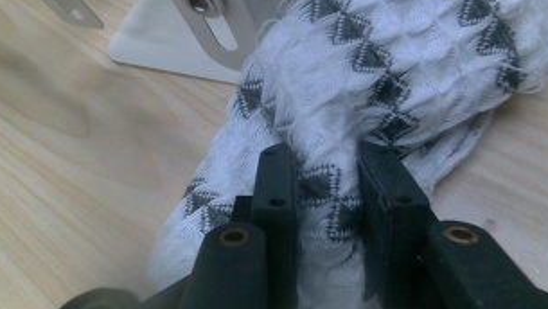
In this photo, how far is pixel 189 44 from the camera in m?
0.157

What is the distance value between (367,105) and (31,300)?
0.121 meters

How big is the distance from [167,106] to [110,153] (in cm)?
2.7

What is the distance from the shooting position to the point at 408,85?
0.082 m

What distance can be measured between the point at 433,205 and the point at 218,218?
5.6cm

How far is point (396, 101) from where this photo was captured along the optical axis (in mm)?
83

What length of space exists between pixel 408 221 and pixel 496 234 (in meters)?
0.050

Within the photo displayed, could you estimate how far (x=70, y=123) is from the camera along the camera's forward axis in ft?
0.513

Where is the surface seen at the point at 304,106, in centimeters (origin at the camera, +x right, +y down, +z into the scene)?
(0.7, -1.0, 8.3)

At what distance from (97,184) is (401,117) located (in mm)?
108

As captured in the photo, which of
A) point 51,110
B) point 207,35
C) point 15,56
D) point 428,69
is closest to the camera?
point 428,69

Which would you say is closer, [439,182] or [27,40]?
[439,182]

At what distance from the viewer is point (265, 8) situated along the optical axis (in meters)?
0.091

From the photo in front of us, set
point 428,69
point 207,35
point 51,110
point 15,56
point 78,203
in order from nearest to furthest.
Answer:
point 428,69
point 207,35
point 78,203
point 51,110
point 15,56

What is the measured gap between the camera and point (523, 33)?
84 mm

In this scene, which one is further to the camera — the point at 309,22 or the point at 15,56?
the point at 15,56

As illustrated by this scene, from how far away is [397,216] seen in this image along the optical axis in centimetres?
6.7

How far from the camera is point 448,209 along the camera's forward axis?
0.345 ft

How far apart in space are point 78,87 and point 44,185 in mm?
44

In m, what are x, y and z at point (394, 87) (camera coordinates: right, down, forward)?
(0.026, -0.014, 0.082)

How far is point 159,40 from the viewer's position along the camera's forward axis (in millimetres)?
162

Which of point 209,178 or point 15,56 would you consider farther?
point 15,56

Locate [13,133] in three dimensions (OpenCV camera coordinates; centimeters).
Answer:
(-10.6, -0.8, 16.2)
